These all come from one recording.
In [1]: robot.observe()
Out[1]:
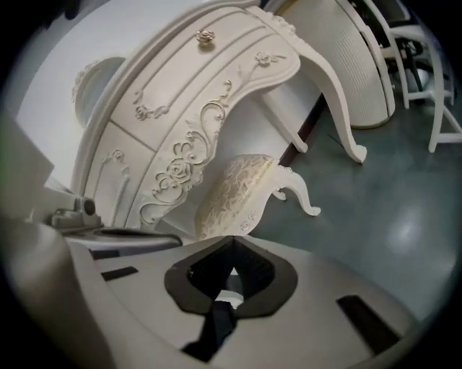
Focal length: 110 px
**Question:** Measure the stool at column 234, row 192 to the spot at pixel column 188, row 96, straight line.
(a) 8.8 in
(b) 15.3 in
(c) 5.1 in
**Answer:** a

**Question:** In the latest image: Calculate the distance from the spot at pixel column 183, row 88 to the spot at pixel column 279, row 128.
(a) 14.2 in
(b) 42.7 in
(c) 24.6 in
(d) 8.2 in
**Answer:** c

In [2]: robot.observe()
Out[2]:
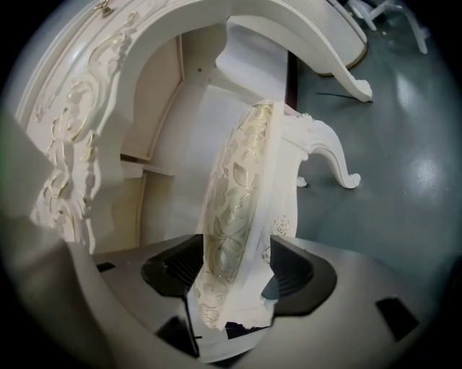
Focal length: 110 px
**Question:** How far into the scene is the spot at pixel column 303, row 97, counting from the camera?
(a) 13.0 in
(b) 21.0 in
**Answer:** b

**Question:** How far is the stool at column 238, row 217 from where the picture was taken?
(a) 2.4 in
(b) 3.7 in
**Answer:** b

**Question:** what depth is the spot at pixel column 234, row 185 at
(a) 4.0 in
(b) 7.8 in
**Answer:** a

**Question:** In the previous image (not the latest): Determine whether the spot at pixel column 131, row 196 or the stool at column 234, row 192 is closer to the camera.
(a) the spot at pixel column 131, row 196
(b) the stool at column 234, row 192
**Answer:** a

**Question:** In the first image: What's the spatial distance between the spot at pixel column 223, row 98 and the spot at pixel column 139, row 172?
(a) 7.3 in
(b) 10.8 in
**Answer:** a

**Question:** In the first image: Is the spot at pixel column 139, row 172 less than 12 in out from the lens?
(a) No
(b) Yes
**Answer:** b

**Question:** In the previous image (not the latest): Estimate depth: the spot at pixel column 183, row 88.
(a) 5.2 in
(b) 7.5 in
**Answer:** a

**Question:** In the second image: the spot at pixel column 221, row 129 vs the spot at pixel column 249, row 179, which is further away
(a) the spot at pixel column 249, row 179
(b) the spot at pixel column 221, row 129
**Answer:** b

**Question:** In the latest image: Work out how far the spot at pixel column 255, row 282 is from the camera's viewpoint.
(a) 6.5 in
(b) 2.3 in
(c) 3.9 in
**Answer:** c

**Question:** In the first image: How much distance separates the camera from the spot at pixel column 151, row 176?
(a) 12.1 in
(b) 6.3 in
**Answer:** b

